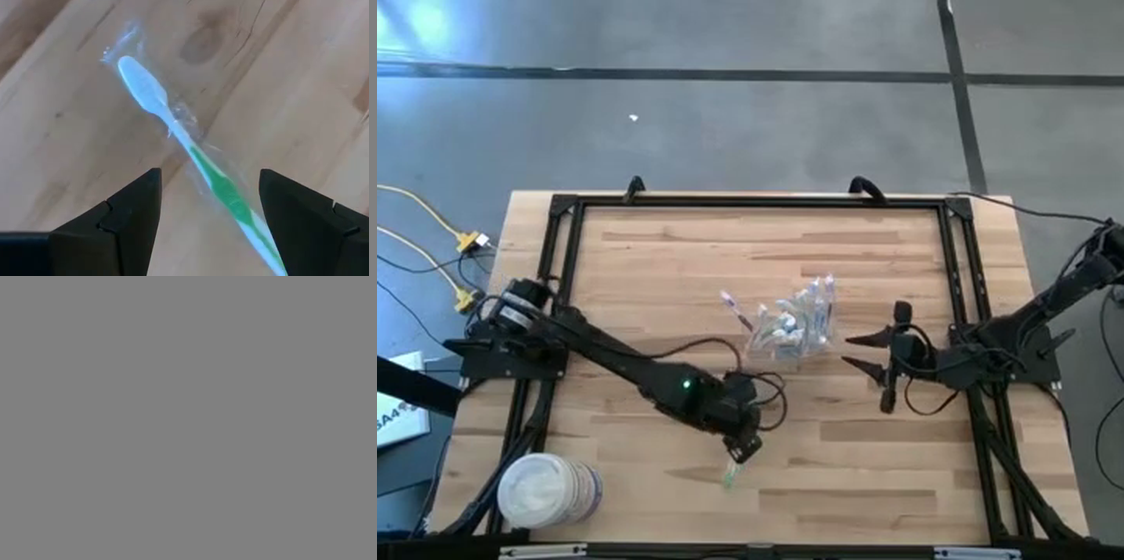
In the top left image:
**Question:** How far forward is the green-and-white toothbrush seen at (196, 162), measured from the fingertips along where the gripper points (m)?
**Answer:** 0.037 m.

